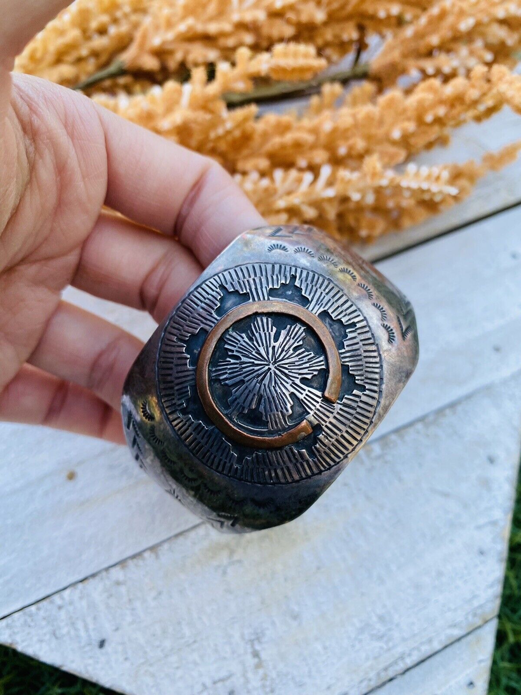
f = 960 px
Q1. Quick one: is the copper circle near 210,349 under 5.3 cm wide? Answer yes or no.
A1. yes

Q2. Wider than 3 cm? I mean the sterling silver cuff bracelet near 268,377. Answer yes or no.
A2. yes

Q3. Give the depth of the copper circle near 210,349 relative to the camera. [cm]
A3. 21 cm

